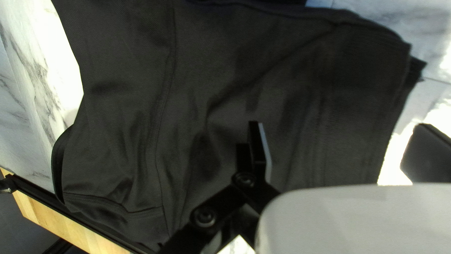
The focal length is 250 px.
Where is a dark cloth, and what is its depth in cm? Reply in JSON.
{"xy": [196, 67], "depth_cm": 17.8}
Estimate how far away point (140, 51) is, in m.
0.192
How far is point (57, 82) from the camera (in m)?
0.263
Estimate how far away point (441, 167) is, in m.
0.120
